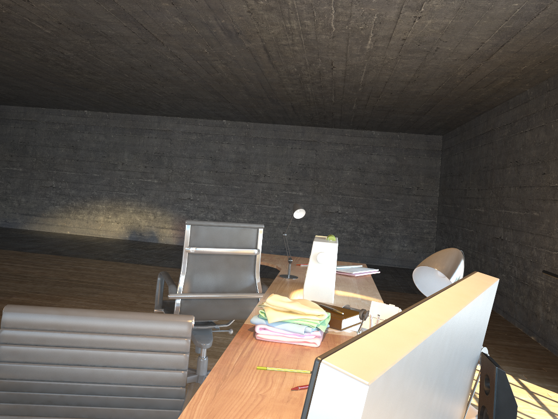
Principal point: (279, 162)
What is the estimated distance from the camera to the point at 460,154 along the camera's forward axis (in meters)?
7.82

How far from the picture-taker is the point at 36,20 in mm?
4252

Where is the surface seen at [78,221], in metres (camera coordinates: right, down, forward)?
(-4.18, 1.23, 10.03)

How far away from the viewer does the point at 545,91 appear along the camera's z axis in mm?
4762

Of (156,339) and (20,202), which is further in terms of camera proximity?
(20,202)

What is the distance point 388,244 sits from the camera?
30.5 feet

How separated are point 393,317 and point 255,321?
127cm

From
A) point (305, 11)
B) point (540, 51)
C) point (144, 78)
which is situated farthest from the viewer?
point (144, 78)

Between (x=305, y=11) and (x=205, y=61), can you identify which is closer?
(x=305, y=11)

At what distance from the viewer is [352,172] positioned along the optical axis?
946cm

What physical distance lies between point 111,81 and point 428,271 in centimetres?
660

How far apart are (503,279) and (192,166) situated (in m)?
6.27

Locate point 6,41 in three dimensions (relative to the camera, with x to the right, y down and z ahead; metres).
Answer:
(-2.86, -1.27, 5.04)

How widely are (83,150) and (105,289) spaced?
5751 millimetres

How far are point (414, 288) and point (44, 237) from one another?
22.6 feet

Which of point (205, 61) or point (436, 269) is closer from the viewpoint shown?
point (436, 269)

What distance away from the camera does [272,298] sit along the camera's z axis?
156 centimetres

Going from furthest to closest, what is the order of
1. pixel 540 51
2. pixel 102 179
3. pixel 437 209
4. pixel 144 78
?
pixel 102 179
pixel 437 209
pixel 144 78
pixel 540 51

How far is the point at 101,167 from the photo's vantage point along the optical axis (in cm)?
1006

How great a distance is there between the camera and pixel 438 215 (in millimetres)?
9110

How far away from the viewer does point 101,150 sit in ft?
33.1

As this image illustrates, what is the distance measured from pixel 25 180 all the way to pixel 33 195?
370mm

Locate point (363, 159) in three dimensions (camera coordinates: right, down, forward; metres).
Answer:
(1.66, -0.06, 9.46)
